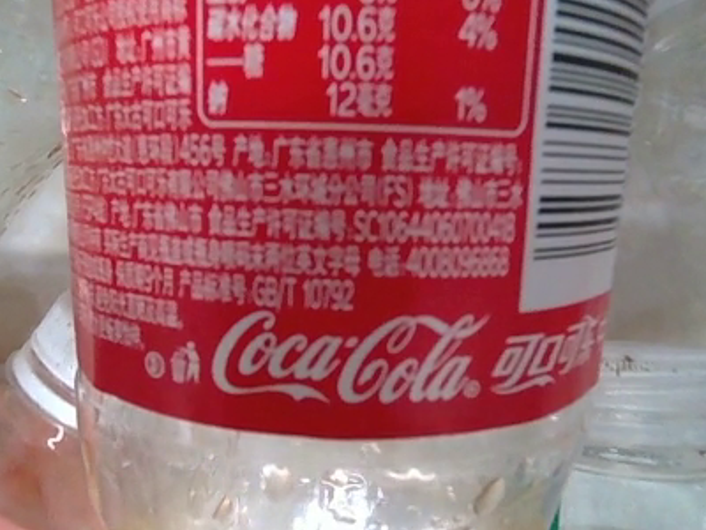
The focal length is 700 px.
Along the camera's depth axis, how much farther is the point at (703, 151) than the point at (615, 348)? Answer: 3.0 cm
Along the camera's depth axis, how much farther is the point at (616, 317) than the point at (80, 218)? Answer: 11.2 cm
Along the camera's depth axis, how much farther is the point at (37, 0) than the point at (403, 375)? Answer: 10.8 cm
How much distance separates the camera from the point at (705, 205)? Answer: 17.0 cm
